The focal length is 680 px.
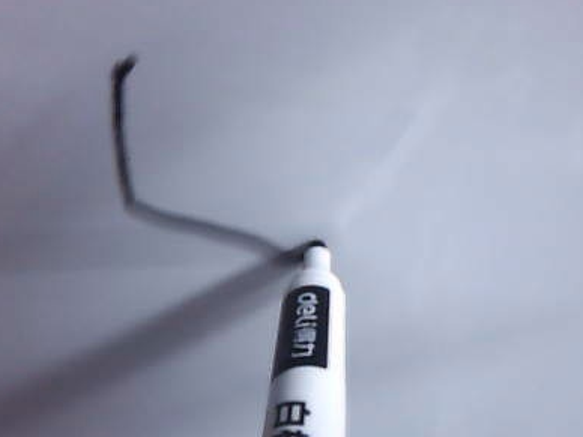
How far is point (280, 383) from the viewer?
125 millimetres

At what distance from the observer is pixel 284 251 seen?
199mm

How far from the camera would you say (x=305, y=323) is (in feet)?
0.461

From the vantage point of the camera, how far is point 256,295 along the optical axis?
0.211m

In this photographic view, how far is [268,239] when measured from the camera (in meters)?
0.198

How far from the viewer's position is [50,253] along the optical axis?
224 mm
